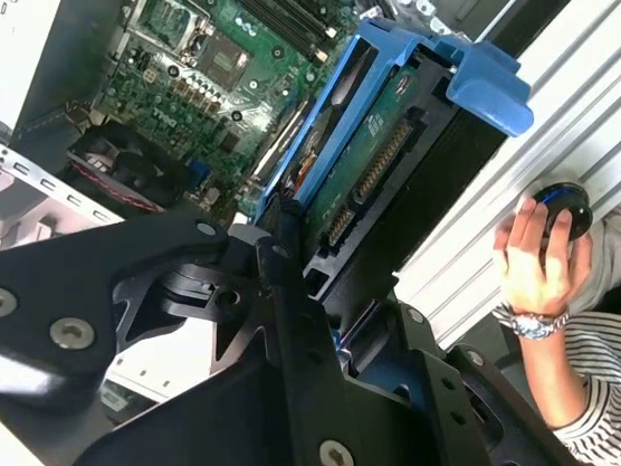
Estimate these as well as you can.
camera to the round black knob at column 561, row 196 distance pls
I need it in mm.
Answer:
470 millimeters.
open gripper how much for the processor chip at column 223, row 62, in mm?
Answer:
41 millimeters.
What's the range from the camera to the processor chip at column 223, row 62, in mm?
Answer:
430 millimeters.
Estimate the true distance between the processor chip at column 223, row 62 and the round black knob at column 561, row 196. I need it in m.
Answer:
0.378 meters.
